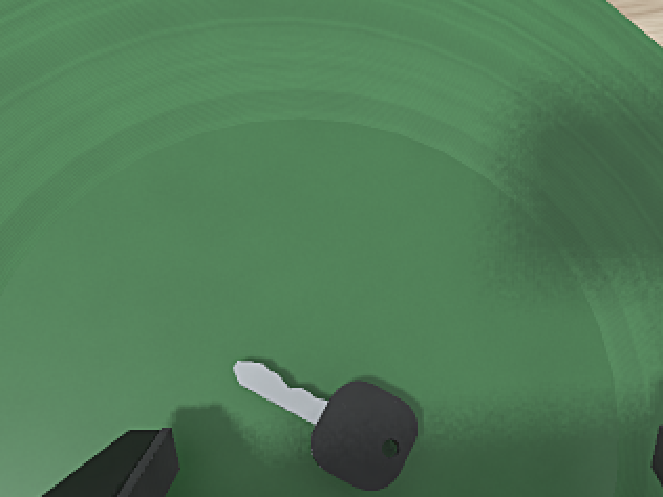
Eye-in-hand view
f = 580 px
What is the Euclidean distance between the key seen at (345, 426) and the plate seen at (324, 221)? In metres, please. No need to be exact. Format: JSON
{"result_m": 0.05}
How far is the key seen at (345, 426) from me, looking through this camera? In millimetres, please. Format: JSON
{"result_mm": 124}
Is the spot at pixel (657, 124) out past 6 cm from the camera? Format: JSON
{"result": true}
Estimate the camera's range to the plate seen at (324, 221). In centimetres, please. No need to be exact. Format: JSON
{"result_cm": 14}
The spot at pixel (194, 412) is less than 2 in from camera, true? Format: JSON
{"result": false}
